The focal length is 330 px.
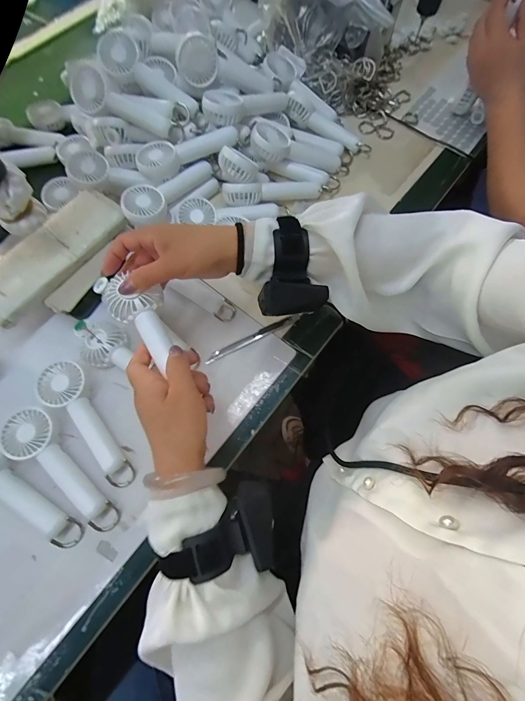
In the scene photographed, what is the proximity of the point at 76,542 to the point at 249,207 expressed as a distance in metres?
0.47

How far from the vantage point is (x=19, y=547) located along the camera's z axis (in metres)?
0.36

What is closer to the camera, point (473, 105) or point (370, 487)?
point (370, 487)

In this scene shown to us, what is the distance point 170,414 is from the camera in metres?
0.28

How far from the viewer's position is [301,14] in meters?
0.52

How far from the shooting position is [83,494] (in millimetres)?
359

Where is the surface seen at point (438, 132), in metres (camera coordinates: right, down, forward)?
(0.300, -0.372, 0.545)

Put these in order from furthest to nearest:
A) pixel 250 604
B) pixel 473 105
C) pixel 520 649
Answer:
1. pixel 473 105
2. pixel 250 604
3. pixel 520 649

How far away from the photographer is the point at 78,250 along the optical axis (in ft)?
1.38

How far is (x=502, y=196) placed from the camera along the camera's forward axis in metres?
0.46

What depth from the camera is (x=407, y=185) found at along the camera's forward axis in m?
0.50

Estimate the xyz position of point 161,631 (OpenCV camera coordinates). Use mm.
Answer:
(-73, 202, 240)

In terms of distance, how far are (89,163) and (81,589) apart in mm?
526

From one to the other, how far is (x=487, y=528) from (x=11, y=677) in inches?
17.58

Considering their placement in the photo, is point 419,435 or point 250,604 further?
point 250,604

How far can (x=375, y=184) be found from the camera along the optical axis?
51.2 centimetres

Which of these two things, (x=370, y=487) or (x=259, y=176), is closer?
(x=370, y=487)

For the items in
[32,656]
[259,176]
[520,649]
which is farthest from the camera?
[259,176]

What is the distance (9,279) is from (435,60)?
2.761ft

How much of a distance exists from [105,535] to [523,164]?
708 millimetres

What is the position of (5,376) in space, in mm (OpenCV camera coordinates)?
(-332, 33, 420)

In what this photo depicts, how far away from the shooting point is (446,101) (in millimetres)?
570

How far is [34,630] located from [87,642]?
5.6 centimetres
